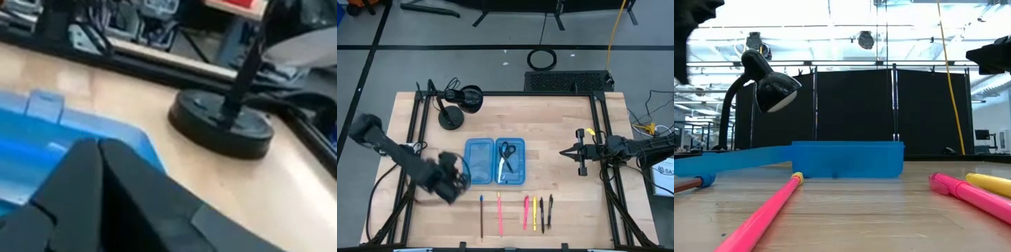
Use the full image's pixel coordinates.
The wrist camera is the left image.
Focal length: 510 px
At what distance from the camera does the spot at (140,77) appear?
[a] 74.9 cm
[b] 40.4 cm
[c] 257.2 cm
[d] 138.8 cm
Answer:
a
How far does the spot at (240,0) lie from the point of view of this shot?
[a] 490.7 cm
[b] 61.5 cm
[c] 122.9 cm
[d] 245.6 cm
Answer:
d
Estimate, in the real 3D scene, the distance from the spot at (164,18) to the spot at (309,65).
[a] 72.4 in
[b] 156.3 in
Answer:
a
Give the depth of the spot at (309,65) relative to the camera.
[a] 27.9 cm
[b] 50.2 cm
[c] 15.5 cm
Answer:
b
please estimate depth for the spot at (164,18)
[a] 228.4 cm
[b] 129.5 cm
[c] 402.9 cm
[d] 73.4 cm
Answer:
a
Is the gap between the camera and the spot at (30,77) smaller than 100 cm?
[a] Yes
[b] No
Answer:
a
